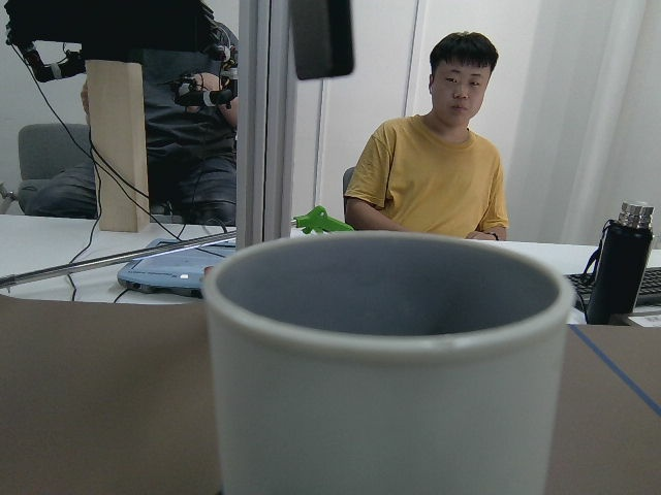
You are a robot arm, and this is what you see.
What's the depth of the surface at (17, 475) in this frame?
~0.335 m
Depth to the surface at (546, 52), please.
~2.348 m
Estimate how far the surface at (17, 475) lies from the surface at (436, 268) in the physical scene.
~0.354 m
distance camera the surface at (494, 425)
~0.089 m
